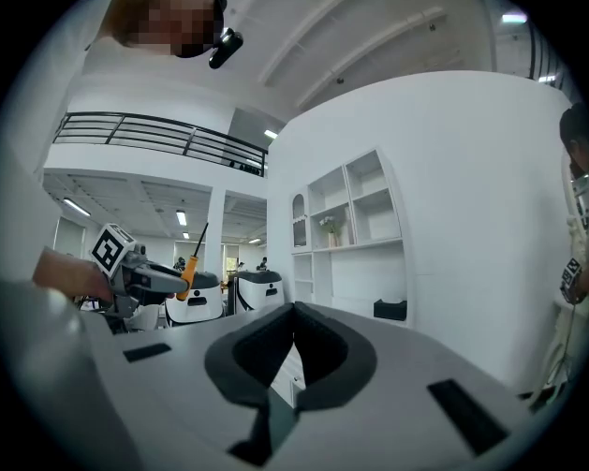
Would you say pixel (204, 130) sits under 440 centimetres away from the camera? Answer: Yep
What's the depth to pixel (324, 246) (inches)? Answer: Roughly 50.3 inches
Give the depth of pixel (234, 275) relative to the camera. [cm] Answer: Roughly 157.3 centimetres
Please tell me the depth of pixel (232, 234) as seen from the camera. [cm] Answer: Roughly 503.2 centimetres
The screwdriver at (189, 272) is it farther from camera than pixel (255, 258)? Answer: Nope
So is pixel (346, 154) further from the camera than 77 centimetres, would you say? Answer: Yep
